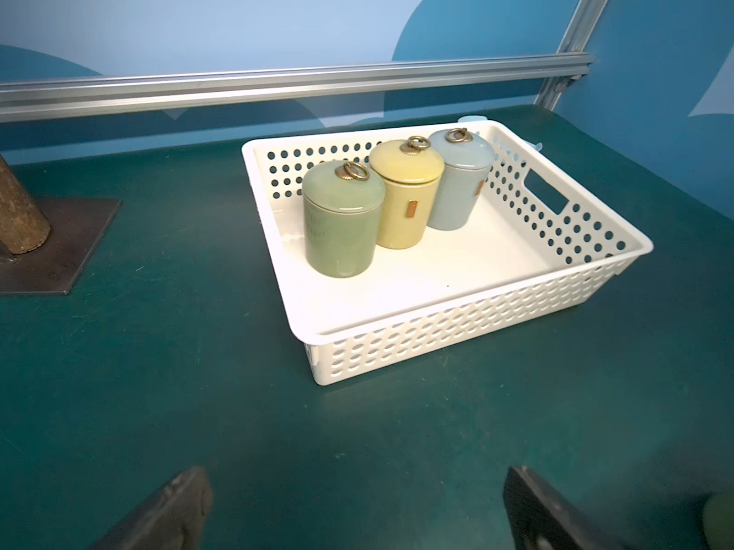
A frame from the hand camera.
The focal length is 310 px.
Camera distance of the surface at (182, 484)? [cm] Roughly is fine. I'd say 8 cm.
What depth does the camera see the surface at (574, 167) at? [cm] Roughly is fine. Roughly 54 cm.
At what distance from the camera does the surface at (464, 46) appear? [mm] Maybe 597 mm.
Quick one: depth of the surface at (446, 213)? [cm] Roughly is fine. About 38 cm.
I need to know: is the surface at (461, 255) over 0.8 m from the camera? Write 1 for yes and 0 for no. 0
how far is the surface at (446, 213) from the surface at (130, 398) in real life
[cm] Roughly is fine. Estimated: 35 cm.
